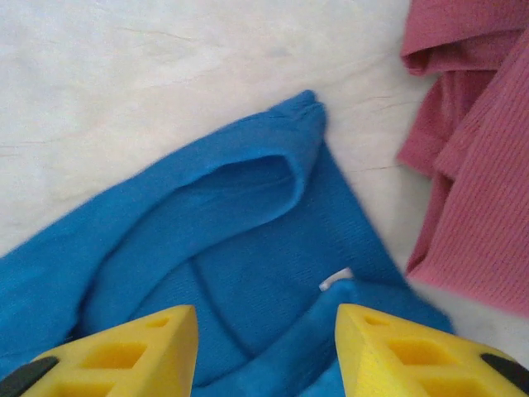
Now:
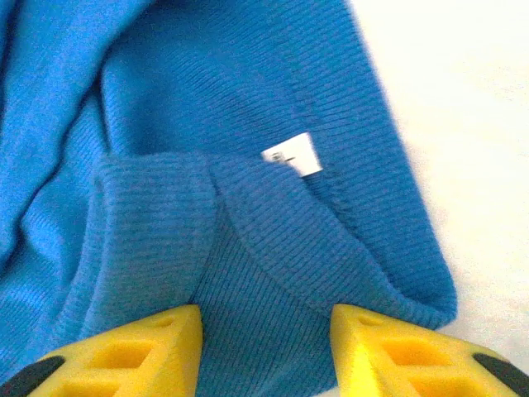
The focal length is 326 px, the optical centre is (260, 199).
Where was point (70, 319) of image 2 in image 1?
out of view
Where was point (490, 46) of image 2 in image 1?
out of view
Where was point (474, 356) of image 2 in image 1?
on the gripper
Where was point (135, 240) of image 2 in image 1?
out of view
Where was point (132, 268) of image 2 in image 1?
out of view
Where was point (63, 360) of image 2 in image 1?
on the gripper
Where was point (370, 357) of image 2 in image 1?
on the gripper
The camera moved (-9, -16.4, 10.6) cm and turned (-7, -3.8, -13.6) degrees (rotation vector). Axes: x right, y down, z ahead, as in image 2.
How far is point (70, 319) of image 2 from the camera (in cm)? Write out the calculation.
Same point in image 1: out of view, so can't triangulate
Depth ≈ 8.3 cm
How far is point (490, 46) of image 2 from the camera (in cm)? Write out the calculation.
Same point in image 1: out of view, so can't triangulate
Depth ≈ 7.9 cm
